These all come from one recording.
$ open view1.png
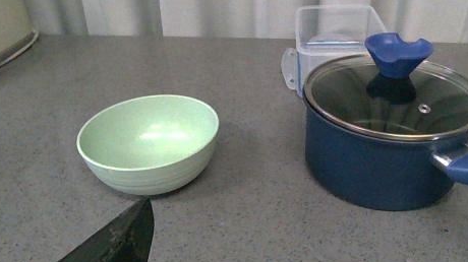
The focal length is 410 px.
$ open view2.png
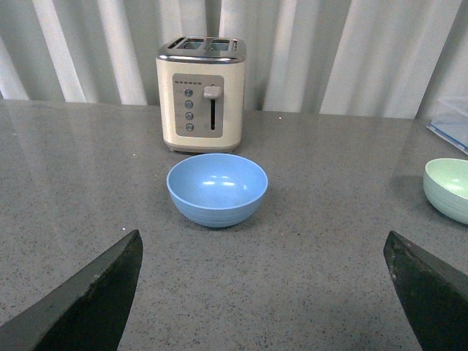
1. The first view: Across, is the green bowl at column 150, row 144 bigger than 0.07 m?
yes
